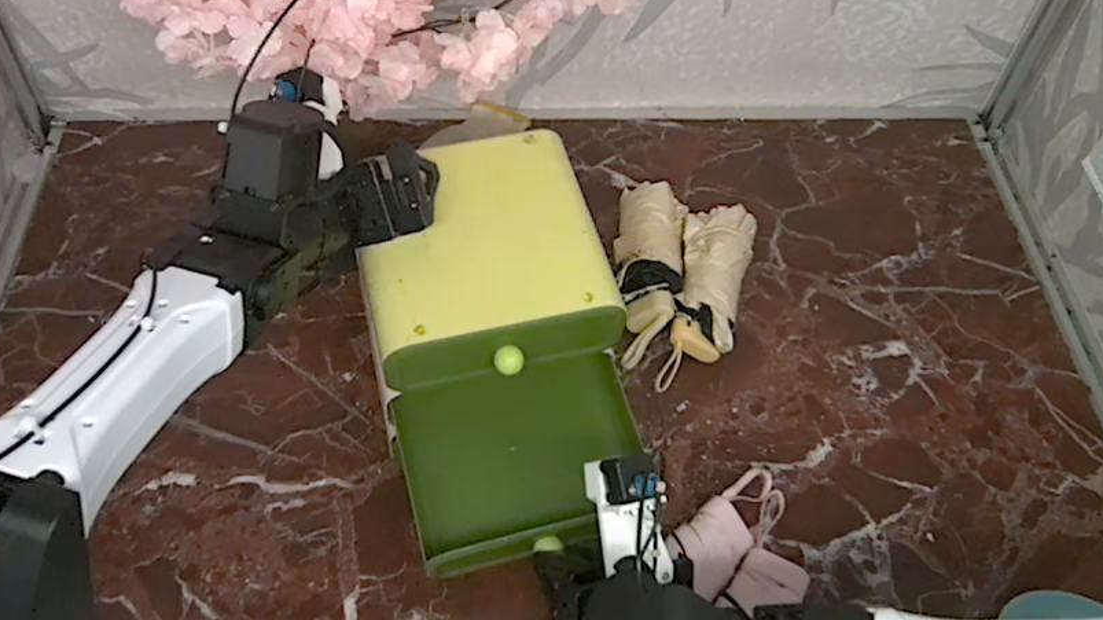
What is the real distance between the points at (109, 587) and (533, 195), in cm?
49.9
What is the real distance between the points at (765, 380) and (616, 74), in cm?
42.0
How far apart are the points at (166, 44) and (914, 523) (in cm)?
76.4
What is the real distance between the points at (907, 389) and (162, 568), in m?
0.723
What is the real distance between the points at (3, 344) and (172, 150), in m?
0.297
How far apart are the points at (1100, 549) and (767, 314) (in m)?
0.353
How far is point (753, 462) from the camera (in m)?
0.951
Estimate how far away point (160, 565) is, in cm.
88.8
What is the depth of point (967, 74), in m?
1.234
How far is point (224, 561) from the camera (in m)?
0.886
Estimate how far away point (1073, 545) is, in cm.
90.4
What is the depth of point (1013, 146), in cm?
124.6
